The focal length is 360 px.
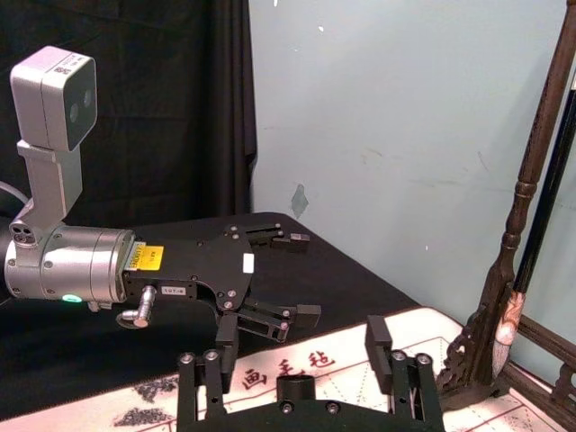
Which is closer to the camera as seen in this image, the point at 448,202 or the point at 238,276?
the point at 238,276

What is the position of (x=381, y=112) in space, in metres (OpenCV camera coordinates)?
(0.139, -0.152, 0.515)

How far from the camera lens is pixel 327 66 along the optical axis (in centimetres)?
61.3

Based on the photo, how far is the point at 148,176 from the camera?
0.84 metres

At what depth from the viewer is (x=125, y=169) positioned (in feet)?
2.64

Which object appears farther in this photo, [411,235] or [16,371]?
[411,235]

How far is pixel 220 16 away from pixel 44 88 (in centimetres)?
76.2

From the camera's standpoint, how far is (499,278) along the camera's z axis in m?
0.27

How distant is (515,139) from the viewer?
35.6 cm

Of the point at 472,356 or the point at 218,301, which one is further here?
the point at 472,356

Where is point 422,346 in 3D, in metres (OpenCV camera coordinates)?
(0.151, 0.144, 0.389)

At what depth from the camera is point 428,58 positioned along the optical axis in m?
0.43

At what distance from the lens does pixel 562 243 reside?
1.072ft

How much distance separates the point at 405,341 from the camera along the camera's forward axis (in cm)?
39.7

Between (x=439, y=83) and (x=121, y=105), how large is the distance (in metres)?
0.65

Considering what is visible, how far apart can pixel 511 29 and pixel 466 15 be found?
0.06 metres

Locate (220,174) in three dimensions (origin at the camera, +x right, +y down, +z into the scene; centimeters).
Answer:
(-16.4, -10.7, 89.8)

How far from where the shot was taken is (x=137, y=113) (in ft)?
2.59

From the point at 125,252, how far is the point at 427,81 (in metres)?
0.40

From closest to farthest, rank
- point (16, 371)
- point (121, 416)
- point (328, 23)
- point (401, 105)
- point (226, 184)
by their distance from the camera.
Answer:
point (121, 416) → point (16, 371) → point (401, 105) → point (328, 23) → point (226, 184)

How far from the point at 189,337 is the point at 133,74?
62.2 cm

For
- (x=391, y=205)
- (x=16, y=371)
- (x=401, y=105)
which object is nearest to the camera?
(x=16, y=371)

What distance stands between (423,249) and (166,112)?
650mm
